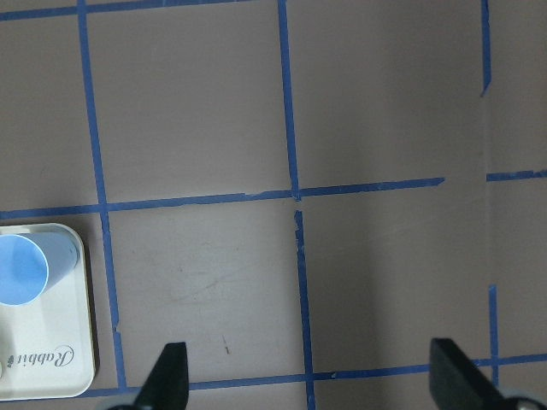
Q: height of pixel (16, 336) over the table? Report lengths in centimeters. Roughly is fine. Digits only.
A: 0
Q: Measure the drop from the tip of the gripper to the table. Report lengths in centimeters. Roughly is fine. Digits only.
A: 34
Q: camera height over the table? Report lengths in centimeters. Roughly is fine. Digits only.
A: 49
